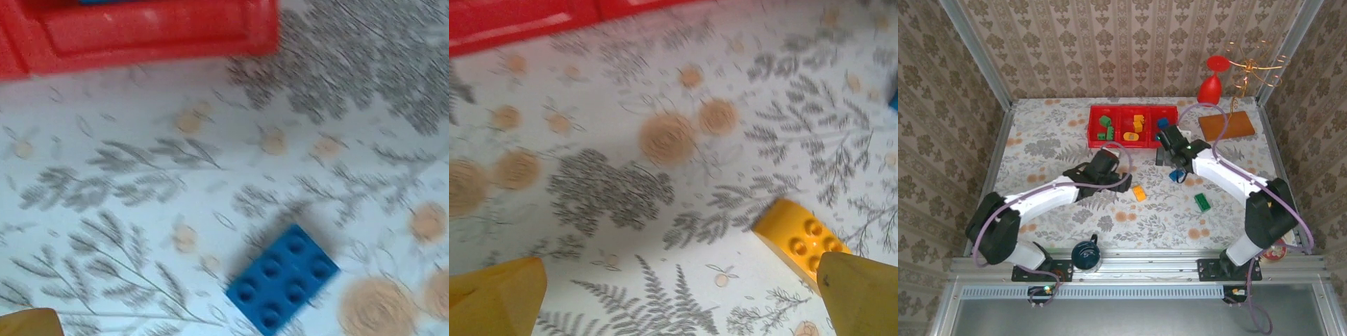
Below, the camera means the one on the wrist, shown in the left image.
Operator: How far past the fingertips, in the pointing direction, is the blue lego at (283, 278) (millimetres)?
Robot: 83 mm
Operator: Tell me the sideways offset of the blue lego at (283, 278) relative to the end effector. (Unit: millimetres)
Robot: 11 mm right
